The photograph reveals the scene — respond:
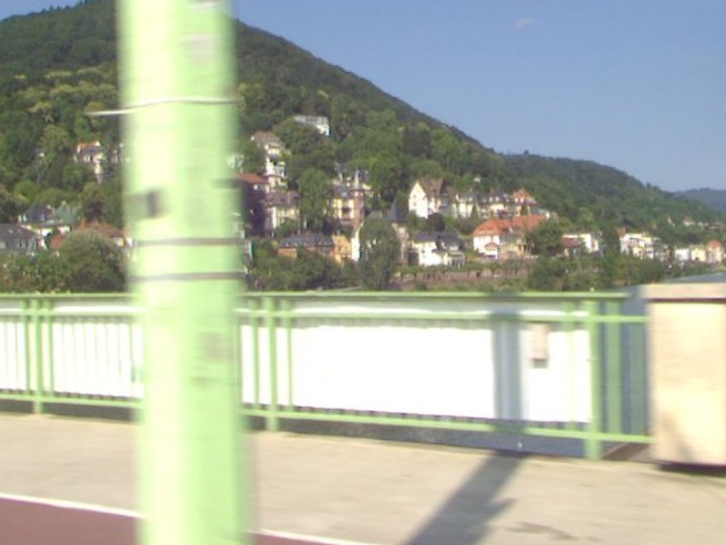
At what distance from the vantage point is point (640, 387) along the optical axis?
22.6 ft

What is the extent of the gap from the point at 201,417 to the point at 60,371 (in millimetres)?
7282

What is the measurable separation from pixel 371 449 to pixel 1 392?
4.05 m

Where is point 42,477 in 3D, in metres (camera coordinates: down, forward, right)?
(1.25, 6.80, -2.03)

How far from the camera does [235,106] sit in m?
2.76

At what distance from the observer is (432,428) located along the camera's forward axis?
761cm

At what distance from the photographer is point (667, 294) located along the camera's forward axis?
666cm

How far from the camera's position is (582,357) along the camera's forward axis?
285 inches

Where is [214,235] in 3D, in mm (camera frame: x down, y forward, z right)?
(-91, 2752, -380)

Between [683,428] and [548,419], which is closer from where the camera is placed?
[683,428]

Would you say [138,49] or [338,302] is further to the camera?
[338,302]

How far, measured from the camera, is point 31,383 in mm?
9681

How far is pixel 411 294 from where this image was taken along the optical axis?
306 inches

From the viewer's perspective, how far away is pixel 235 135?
109 inches

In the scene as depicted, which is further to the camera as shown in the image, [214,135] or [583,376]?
[583,376]

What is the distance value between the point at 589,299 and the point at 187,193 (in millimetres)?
4814

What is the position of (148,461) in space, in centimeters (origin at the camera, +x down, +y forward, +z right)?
(123, 728, -146)

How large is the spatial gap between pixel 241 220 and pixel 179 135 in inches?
10.2

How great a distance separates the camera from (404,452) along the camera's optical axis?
7519mm

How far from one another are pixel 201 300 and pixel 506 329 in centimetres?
499

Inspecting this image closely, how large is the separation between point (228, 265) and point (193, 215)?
15cm

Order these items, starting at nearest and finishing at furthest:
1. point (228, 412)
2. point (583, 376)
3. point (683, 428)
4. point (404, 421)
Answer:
1. point (228, 412)
2. point (683, 428)
3. point (583, 376)
4. point (404, 421)

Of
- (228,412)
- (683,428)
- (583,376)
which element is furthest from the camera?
(583,376)
